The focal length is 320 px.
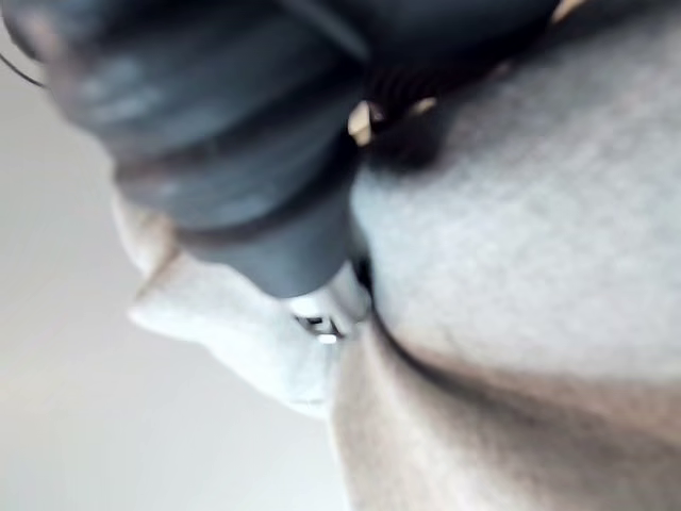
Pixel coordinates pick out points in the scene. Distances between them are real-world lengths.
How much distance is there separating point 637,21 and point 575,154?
23 mm

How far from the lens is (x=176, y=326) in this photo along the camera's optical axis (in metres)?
0.100

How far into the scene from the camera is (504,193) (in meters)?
0.066

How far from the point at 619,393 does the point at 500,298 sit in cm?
2.7

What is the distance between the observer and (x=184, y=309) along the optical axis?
0.321 feet

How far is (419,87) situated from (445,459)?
8.5cm

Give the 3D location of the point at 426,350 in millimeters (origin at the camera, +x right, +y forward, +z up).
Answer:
(25, 83, -22)

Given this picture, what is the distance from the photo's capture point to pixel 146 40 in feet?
0.153

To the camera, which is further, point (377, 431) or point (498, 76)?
point (377, 431)

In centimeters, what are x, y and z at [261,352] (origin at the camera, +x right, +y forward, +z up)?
(-2.4, 10.6, -2.8)

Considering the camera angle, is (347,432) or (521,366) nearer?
(521,366)

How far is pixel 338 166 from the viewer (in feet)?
0.223

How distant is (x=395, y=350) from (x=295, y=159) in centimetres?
5.8

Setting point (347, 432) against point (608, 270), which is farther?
point (347, 432)

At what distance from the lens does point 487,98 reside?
0.066 m

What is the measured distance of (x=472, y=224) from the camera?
70 mm

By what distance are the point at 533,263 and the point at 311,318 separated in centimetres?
6.0

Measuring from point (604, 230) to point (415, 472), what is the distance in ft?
0.219

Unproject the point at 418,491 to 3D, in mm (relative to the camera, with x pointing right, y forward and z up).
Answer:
(21, 76, -53)

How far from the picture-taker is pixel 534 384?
0.069m

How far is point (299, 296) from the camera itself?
8.4 cm
